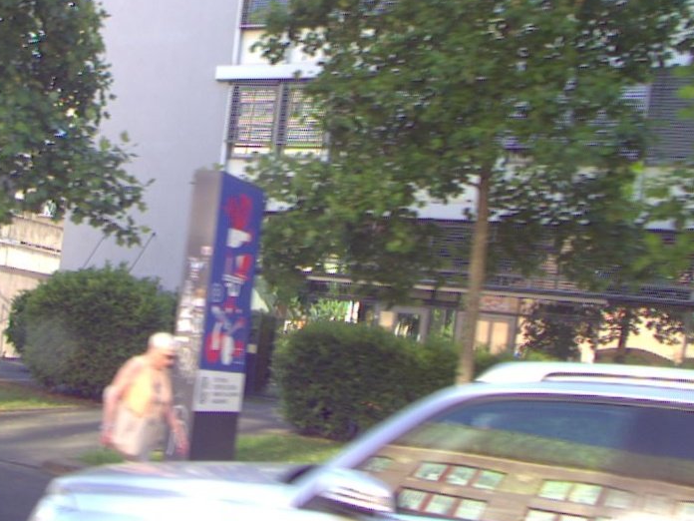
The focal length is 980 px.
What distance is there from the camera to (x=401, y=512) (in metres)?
3.44

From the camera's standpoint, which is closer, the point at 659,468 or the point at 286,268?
the point at 659,468

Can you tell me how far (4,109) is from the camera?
39.0 feet

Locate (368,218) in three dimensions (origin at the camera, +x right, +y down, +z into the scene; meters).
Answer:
(0.22, -0.51, 13.05)

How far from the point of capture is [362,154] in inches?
482

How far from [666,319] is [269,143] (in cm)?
1029

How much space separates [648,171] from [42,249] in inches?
1065

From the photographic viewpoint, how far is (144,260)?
2690cm

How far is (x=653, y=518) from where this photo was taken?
10.6 feet

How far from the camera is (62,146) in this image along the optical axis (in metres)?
12.8

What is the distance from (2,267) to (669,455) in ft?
101

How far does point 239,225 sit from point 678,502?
24.1 feet

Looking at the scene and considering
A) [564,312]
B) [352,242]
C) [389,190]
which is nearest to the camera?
[389,190]

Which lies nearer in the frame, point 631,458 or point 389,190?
point 631,458

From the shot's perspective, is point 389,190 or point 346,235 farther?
point 346,235

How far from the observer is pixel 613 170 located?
1088 cm

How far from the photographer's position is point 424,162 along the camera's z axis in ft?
38.7

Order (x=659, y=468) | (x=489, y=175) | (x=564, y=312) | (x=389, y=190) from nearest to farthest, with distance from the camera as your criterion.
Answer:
(x=659, y=468), (x=389, y=190), (x=489, y=175), (x=564, y=312)

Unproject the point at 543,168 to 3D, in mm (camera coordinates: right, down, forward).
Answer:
(2152, -974, 11949)

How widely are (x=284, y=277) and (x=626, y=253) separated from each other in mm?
3955

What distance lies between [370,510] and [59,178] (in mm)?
10303

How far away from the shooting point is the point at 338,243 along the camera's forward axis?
12857 millimetres

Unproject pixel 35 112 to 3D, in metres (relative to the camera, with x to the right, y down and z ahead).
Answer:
(-4.02, -1.86, 12.42)
